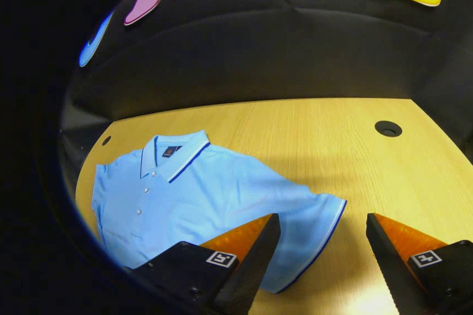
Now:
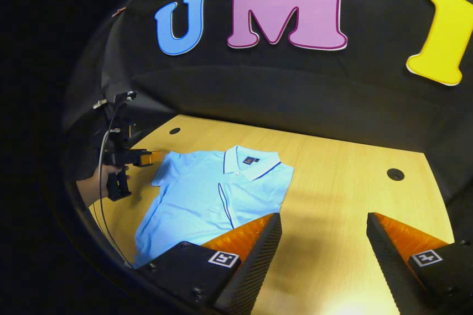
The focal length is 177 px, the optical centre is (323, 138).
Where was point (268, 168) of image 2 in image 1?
[191, 156]
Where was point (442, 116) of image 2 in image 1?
[427, 48]
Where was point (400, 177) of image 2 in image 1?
[396, 130]
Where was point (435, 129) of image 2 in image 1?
[421, 66]
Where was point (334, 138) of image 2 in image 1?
[286, 99]
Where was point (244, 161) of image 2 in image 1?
[164, 154]
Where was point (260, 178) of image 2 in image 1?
[183, 173]
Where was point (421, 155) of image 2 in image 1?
[409, 101]
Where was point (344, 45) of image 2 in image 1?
out of view
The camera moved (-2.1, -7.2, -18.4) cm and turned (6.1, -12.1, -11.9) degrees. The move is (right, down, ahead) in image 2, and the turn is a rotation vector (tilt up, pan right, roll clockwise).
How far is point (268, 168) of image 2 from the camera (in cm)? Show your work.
Match in image 1: (191, 156)
Lens distortion: too large to triangulate
Depth ≈ 45.8 cm
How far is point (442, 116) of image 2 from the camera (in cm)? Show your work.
Match in image 1: (427, 48)
Lens distortion: too large to triangulate
Depth ≈ 45.3 cm
